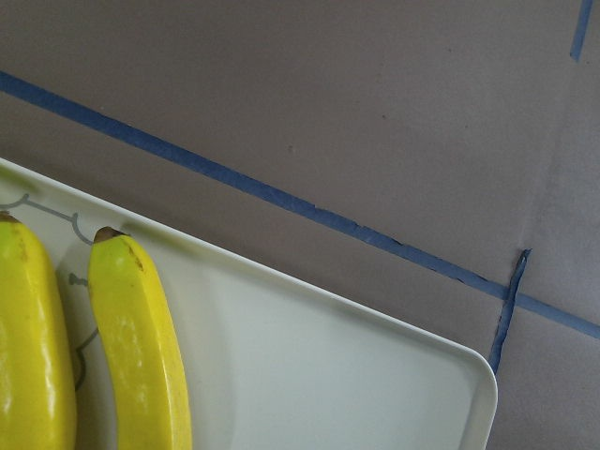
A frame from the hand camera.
Looking at this photo, is the surface at x=92, y=401 or the surface at x=316, y=105 farther from where the picture was taken?

the surface at x=316, y=105

What is the depth value of the surface at x=216, y=85?

about 0.267 meters

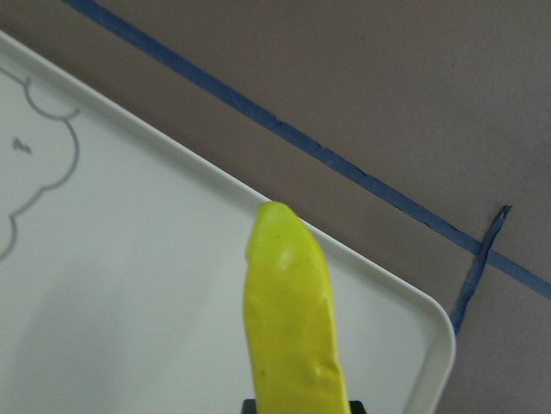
What is the depth value of the surface at x=503, y=113?

about 0.285 meters

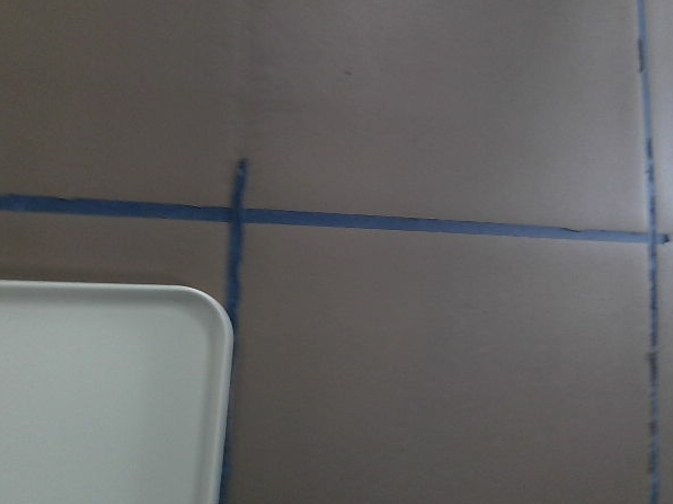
What is the depth value of the surface at x=26, y=218?

about 0.301 meters

